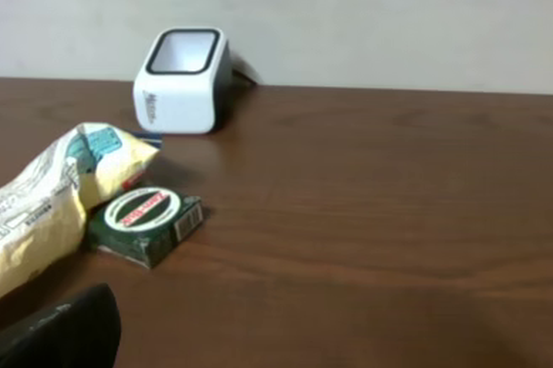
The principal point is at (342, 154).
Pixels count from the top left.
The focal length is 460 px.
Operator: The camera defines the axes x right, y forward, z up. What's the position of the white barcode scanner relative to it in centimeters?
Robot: (-16.6, 48.3, 7.9)
